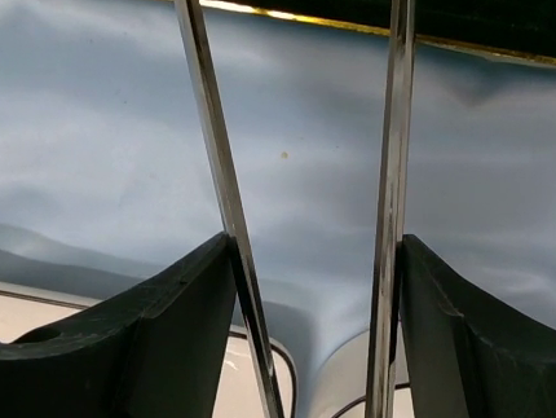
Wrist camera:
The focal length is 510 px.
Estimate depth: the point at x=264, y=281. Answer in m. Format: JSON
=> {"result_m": 0.234}
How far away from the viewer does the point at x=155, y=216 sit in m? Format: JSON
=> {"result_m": 0.229}
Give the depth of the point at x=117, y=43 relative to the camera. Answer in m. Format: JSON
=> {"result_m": 0.193}
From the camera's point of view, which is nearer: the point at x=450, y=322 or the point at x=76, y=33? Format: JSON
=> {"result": "point at x=450, y=322"}
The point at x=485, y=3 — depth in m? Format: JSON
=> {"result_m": 0.174}
